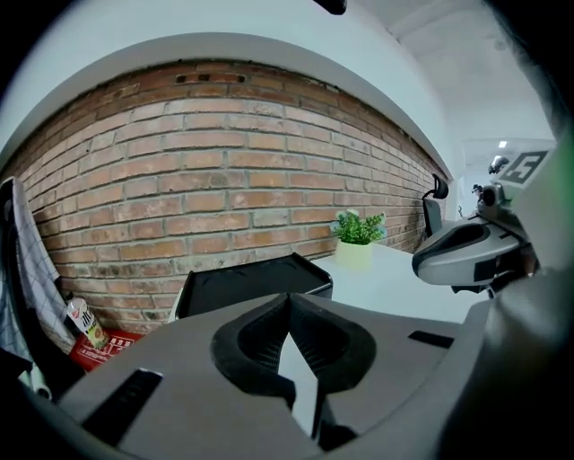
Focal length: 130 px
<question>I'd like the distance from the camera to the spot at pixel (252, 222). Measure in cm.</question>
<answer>39.4 centimetres</answer>
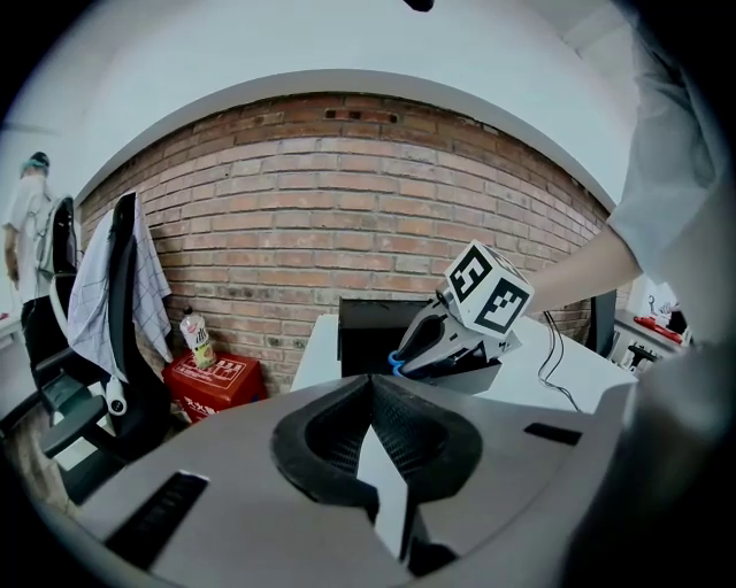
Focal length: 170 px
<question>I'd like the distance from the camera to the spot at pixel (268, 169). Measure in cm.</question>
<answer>42.9 centimetres</answer>
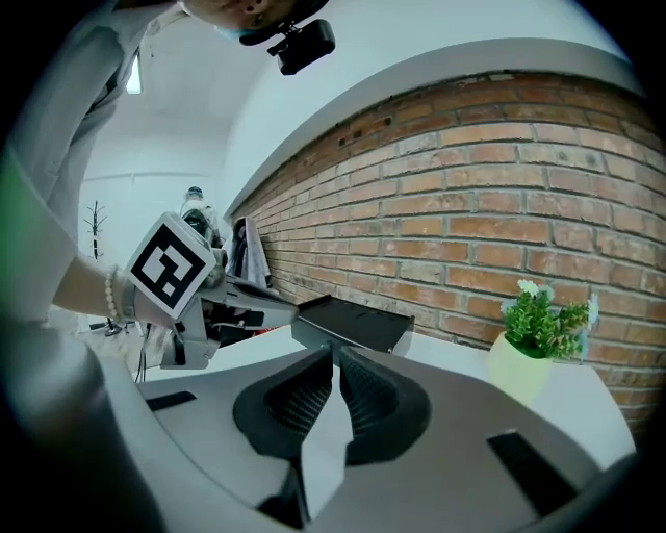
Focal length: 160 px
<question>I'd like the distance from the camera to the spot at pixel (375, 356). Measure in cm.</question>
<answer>8.9 centimetres</answer>
